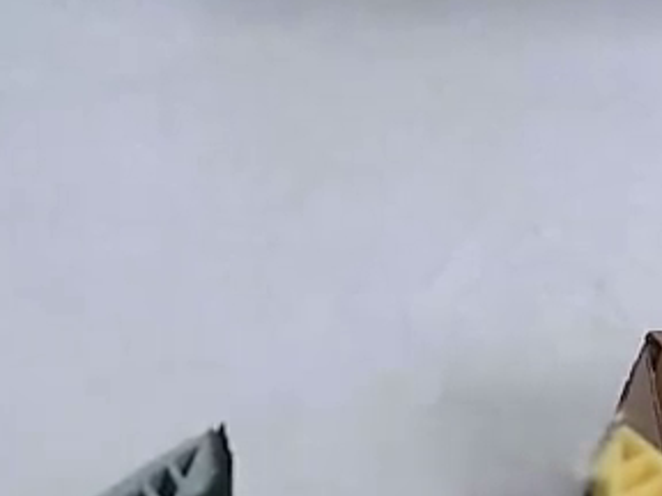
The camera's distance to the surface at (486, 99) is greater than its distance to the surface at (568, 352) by 0.057 m.
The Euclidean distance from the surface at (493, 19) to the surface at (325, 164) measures 0.087 m.
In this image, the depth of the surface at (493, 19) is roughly 0.354 m.
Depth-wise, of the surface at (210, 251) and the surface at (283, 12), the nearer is the surface at (210, 251).
